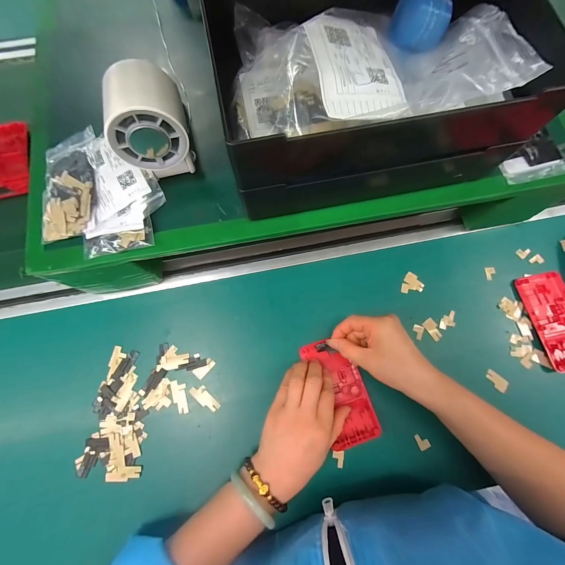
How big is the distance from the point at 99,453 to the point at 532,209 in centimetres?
61.0

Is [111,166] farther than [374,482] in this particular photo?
No

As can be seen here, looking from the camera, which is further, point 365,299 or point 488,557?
point 365,299

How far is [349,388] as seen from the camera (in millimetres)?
344

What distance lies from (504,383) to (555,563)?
7.98 inches

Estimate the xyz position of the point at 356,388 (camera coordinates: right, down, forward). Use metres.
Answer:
(0.090, 0.128, 0.343)

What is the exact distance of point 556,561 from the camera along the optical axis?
18.5cm

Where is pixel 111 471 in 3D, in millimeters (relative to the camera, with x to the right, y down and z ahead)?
(-196, 217, 325)

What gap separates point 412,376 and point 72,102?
1.630ft

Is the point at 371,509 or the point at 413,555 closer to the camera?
the point at 413,555

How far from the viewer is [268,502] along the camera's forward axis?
0.276 metres

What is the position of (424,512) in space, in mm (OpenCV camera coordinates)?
(120, 195, 240)

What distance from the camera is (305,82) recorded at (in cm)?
22.6

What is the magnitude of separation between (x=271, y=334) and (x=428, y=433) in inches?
22.26

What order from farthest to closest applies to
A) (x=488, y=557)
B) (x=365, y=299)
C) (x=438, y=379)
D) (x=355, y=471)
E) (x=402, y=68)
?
(x=365, y=299)
(x=355, y=471)
(x=438, y=379)
(x=402, y=68)
(x=488, y=557)

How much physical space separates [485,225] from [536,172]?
9.6 cm

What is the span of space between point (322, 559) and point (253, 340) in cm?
73.9

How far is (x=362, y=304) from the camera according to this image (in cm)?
79.8

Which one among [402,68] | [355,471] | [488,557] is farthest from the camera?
[355,471]

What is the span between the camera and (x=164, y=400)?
0.346 m

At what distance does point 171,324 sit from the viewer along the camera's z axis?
842 millimetres

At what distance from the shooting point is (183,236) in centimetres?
28.2

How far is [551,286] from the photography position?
0.373m
